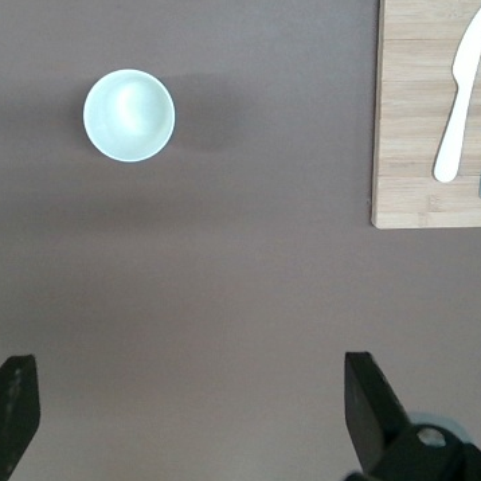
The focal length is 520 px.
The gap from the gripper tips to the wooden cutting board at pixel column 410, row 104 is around 40 cm.
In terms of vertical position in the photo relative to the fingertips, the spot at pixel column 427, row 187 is further up.
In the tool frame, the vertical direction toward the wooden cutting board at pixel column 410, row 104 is up.
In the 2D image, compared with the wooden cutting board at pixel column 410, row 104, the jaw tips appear lower.
